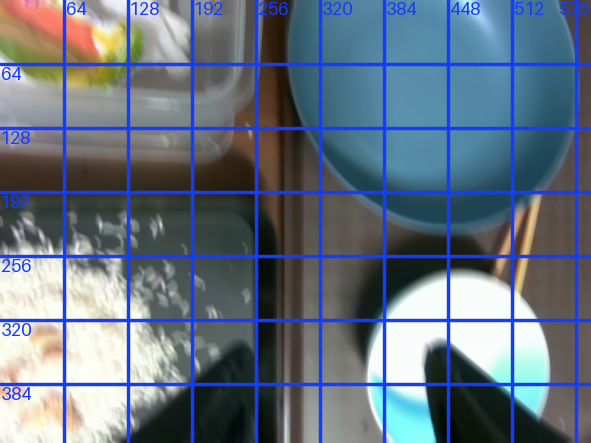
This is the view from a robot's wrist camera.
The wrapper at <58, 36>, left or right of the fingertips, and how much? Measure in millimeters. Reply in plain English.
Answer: For the wrapper at <58, 36>: 124 mm to the left.
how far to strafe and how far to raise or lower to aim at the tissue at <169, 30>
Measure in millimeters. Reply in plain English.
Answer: It needs 86 mm to the left and 71 mm up.
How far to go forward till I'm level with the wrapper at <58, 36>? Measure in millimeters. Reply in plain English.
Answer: 123 mm.
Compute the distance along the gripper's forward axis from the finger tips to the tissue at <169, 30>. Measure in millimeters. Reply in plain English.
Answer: 155 mm more.
